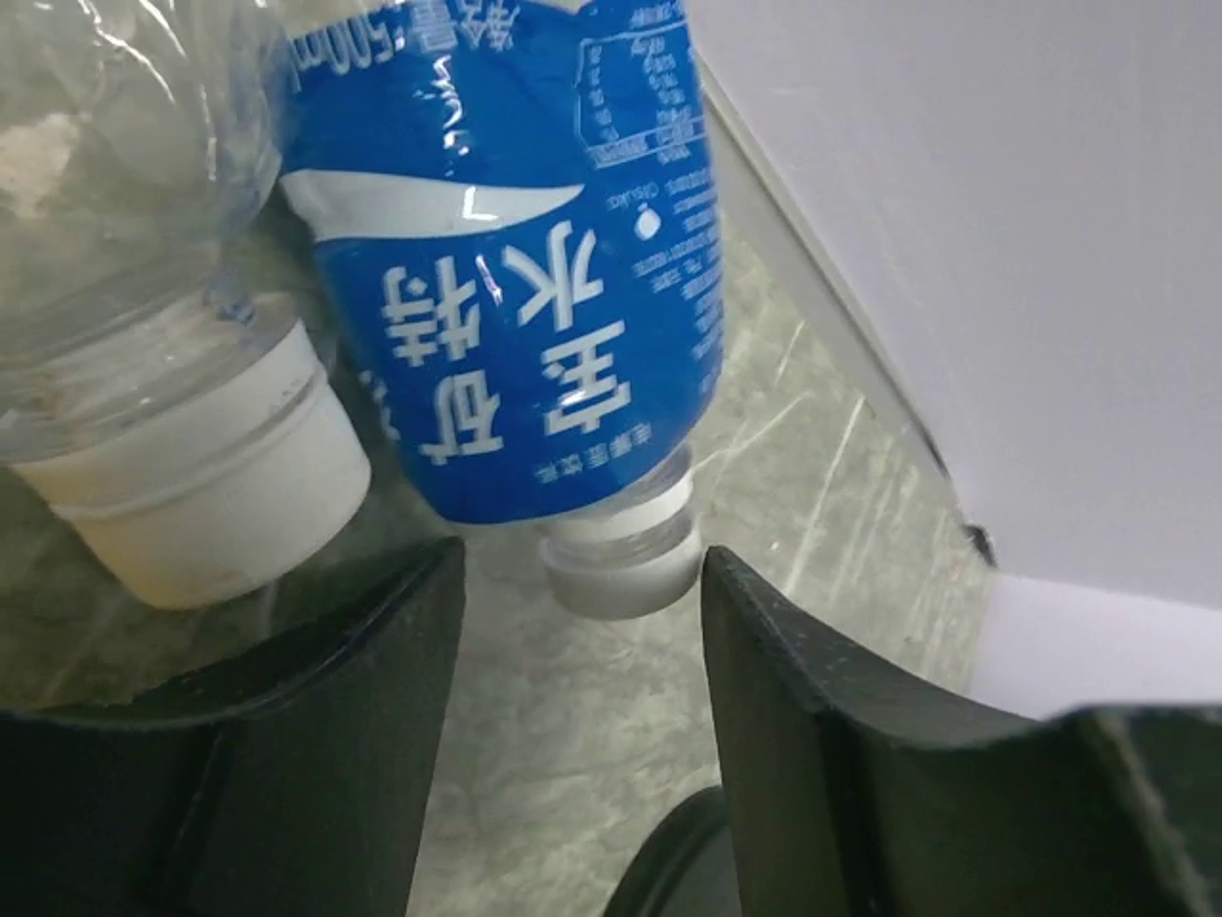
Query: If the blue label at pixel <499, 176> were shoved sideways into the white cap at pixel <214, 495>, which side of the blue label at pixel <499, 176> would take the hit, left or right, as the camera sees it?
Result: left
Query: From the camera's view, the blue label at pixel <499, 176> is on which side of the white cap at pixel <214, 495>: right or left?
Result: right
Query: A scan reads the image's pixels row by row starting from the bottom. Which does it reach first, the blue label at pixel <499, 176> or the white cap at pixel <214, 495>?
Result: the white cap
